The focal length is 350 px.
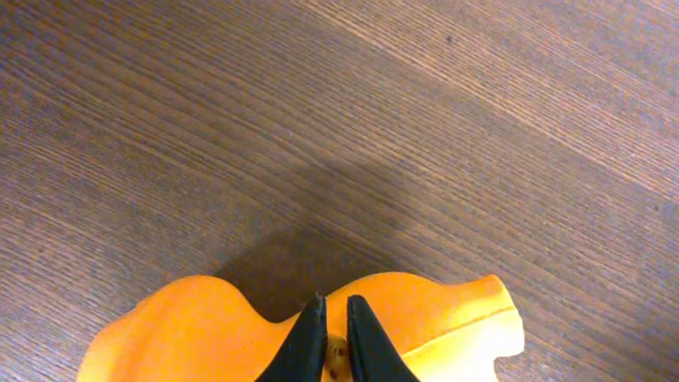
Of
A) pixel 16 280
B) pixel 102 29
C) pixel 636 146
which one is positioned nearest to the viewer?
pixel 16 280

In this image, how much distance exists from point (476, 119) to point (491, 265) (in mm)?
80

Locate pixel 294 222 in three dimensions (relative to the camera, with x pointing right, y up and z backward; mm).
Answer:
(-23, -15, -168)

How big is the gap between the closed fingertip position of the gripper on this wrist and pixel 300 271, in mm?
70

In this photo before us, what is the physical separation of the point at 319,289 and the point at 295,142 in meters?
0.074

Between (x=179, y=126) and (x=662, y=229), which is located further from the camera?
(x=662, y=229)

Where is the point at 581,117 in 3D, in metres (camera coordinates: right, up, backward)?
(0.143, 0.044, -0.202)

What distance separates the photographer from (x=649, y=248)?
0.189 meters

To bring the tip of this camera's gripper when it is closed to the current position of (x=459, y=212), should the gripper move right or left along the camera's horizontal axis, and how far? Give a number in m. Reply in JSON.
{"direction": "right", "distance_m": 0.063}

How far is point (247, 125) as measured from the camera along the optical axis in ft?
0.574

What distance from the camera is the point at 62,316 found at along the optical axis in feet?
0.480

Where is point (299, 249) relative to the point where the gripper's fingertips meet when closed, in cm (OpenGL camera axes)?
(-1.9, 0.6, -7.0)

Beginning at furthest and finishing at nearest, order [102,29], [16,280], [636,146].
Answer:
[636,146] → [102,29] → [16,280]

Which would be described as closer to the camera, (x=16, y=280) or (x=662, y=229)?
(x=16, y=280)

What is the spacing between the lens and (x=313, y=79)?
185 millimetres

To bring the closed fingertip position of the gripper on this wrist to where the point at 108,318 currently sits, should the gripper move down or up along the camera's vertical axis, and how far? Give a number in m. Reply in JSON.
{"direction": "down", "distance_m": 0.021}

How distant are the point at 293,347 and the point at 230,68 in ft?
0.514

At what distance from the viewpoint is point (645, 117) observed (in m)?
0.208

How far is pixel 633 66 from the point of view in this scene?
0.215 meters

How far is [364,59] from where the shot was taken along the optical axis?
19.2 cm

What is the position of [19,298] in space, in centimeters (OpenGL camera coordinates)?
(-13.7, -4.6, -14.6)

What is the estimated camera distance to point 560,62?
0.209 meters

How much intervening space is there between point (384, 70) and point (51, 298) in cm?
19.3

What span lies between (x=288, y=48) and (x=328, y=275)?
0.401ft

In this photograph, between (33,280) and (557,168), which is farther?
(557,168)

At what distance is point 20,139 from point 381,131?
17.3cm

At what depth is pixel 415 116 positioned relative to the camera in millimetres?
188
